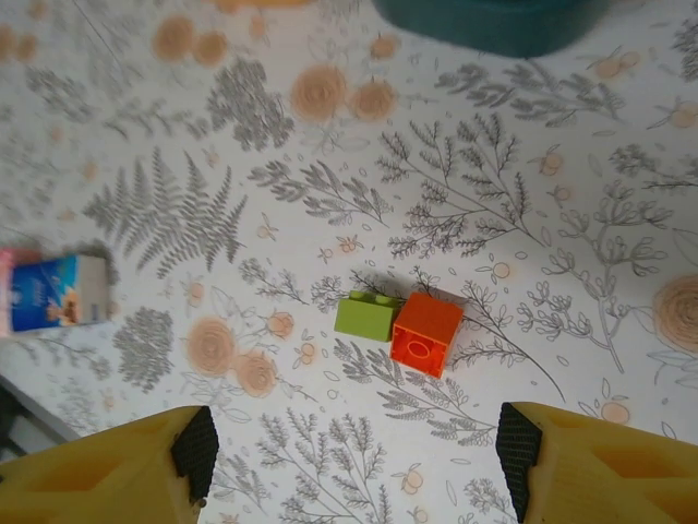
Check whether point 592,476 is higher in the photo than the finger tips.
No.
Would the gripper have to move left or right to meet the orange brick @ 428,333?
That's right.
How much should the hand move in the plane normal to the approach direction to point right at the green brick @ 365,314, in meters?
In the gripper frame, pointing the fingers straight at the green brick @ 365,314 calls for a shift of 0.007 meters to the right and 0.055 meters down.
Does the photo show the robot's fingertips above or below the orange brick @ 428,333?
In the photo, the robot's fingertips are below the orange brick @ 428,333.
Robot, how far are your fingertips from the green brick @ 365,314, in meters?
0.143 meters away.
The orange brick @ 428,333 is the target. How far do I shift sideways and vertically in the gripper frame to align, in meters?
Move 0.040 meters to the right and 0.058 meters down.
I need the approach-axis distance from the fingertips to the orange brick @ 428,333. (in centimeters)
About 11.8 centimeters along the axis.
